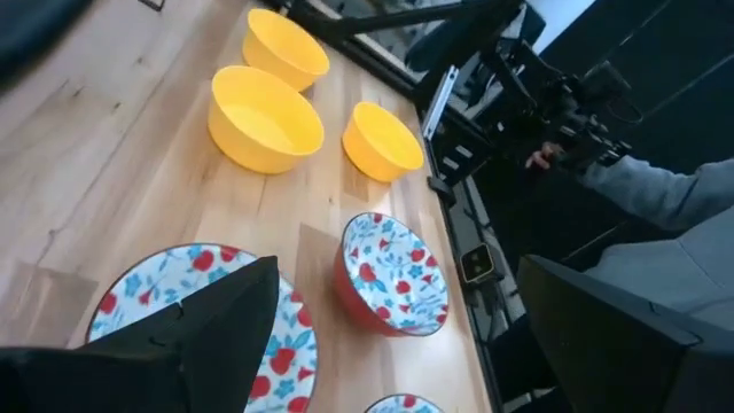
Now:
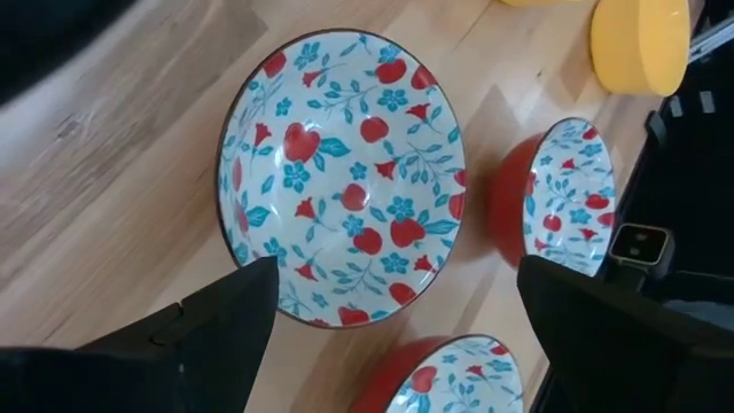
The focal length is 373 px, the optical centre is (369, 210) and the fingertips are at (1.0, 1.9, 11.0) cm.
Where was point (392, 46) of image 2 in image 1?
[194, 246]
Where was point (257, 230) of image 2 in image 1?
out of view
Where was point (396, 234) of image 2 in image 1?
[276, 367]
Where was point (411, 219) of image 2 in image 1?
[281, 349]
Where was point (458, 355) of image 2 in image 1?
out of view
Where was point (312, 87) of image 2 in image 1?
[151, 302]
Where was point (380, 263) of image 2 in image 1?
[274, 396]
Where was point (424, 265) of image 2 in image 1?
[305, 373]
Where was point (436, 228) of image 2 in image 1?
[300, 342]
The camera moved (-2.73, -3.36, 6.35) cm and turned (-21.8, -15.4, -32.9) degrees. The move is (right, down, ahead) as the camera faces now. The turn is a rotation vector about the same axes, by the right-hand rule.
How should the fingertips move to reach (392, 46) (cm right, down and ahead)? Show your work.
Same point in image 1: (194, 246)
Lens distortion: small
Corrected for the turn = (194, 246) rotated by (21.8, 15.4, 32.9) degrees = (341, 36)
Disparity in x = 341 - 392 = -51 px
Pixels from centre = 341 - 369 = -28 px
Depth = (focal length * move right - pixels from centre * move ahead) / disparity = (373 * (-2.73) - (-28) * 6.35) / (-51) = (-1018.29 - (-177.8)) / (-51) = -840.49 / (-51) = 16.5 cm
Right of the camera = (x - centre x) * depth / focal length = (392 - 369) * 16.5 / 373 = 1.0 cm
Down from the camera = (y - centre y) * depth / focal length = (46 - 210) * 16.5 / 373 = -7.3 cm
From the fingertips = (right, down, depth) - fingertips = (1.0, -7.3, 16.5) - (1.0, 1.9, 11.0) = (0.0, -9.2, 5.5) cm
Would closing now pinch that exact spot? no
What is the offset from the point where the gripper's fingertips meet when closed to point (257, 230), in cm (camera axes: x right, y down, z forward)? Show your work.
Same point in image 1: out of view, so can't triangulate
Depth by eye ~ 16.4 cm
Right of the camera = (x - centre x) * depth / focal length = (257 - 369) * 16.4 / 373 = -4.9 cm
Down from the camera = (y - centre y) * depth / focal length = (230 - 210) * 16.4 / 373 = 0.9 cm
From the fingertips = (right, down, depth) - fingertips = (-4.9, 0.9, 16.4) - (1.0, 1.9, 11.0) = (-5.9, -1.0, 5.4) cm
Would closing now pinch that exact spot? no
